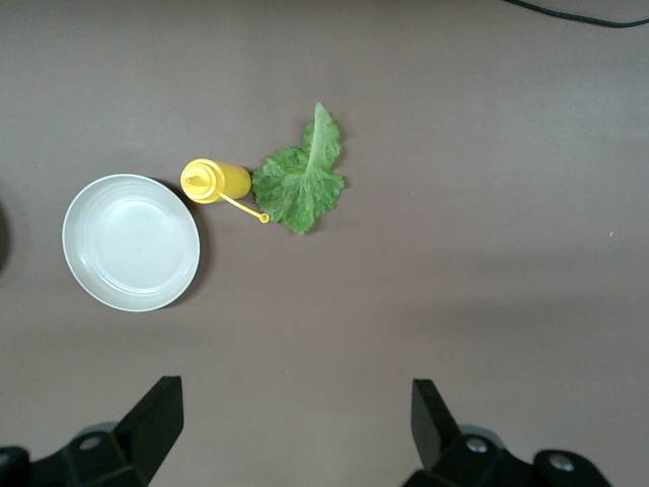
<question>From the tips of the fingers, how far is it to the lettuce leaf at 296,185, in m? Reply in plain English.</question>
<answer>The lettuce leaf at 296,185 lies roughly 0.404 metres from the fingertips.</answer>
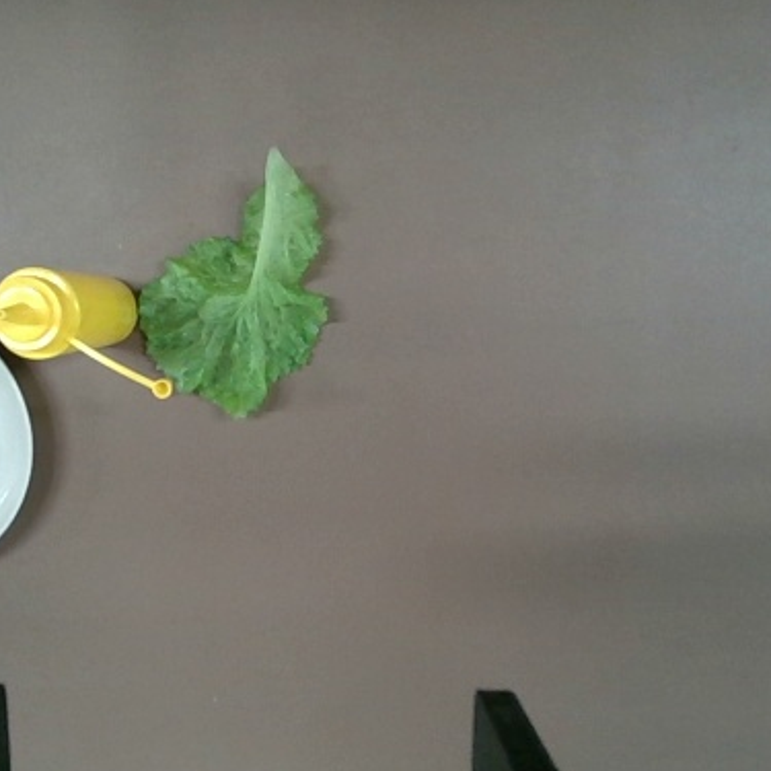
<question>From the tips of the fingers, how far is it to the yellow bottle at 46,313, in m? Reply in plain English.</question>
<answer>The yellow bottle at 46,313 lies roughly 0.290 metres from the fingertips.</answer>
